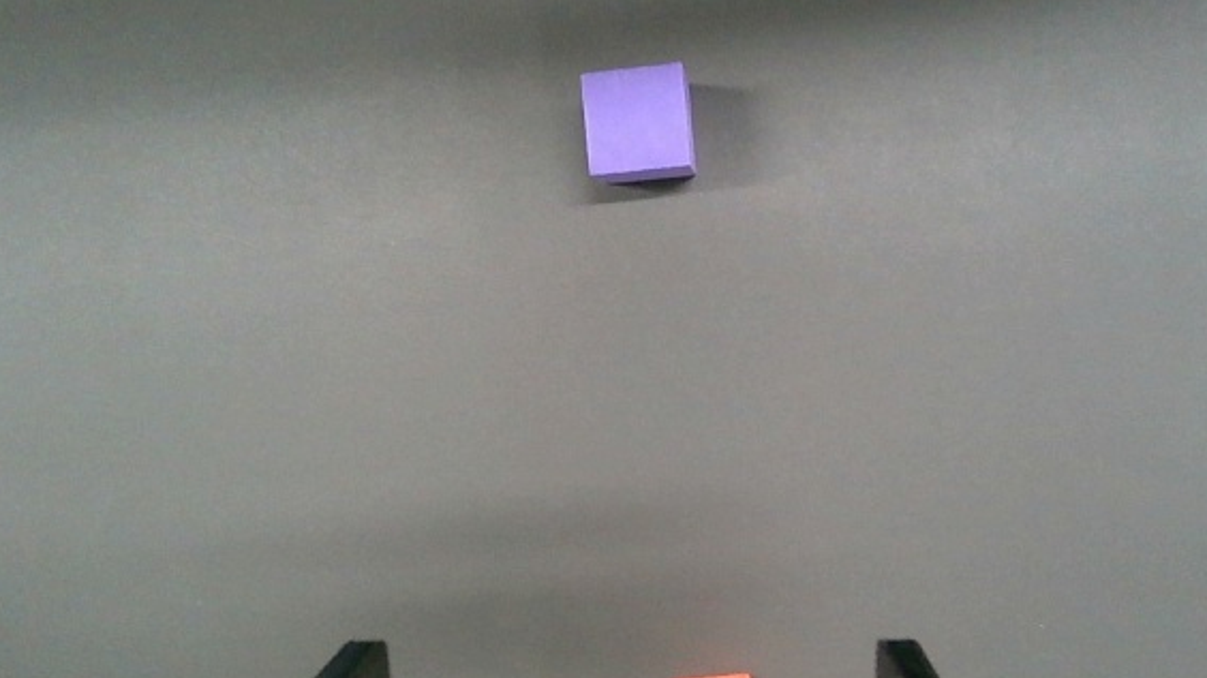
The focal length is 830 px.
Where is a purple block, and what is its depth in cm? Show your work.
Location: (638, 129)
Endpoints: (632, 68), (644, 181)
Size in the image = sqrt((644 - 632)**2 + (181 - 68)**2) = 114 px
Real size ~ 6.6 cm
Depth = focal length * real size / size in the image = 830 * 6.6 / 114 = 48.1 cm
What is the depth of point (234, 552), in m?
0.619
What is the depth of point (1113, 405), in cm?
54.7
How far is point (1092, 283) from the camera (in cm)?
53.8
